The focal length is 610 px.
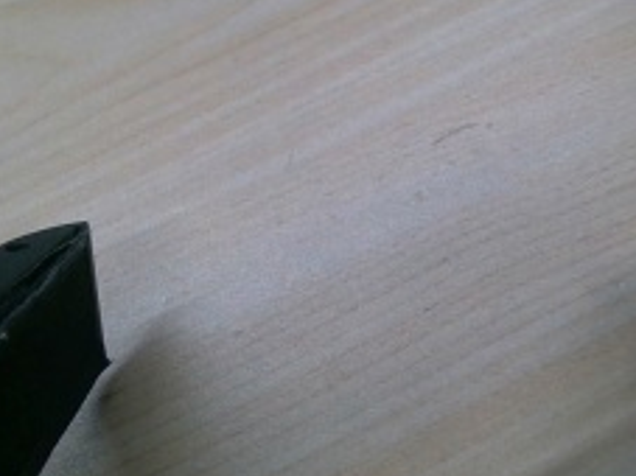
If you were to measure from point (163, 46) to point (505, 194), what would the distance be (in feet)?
0.261

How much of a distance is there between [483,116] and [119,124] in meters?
0.074

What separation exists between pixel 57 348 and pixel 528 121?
0.092 meters

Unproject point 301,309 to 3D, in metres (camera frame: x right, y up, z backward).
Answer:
(-0.003, -0.012, -0.105)

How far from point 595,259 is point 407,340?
0.118 ft

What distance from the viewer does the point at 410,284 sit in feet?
0.346

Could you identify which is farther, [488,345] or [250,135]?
[250,135]

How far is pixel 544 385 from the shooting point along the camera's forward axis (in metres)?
0.096

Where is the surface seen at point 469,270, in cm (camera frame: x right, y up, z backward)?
(2.6, -0.6, -10.6)

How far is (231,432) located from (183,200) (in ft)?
0.144

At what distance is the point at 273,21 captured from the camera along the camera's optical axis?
13.4 centimetres

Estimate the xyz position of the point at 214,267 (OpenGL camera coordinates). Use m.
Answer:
(-0.018, -0.005, -0.110)

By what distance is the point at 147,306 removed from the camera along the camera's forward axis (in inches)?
4.25

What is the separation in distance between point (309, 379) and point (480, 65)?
0.238 ft

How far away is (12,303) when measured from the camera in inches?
2.85

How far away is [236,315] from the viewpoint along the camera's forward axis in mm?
106

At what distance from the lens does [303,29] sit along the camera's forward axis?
132mm

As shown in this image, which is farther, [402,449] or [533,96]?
[533,96]

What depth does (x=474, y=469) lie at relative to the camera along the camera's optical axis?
92mm

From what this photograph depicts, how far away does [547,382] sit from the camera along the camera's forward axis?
9.6 centimetres
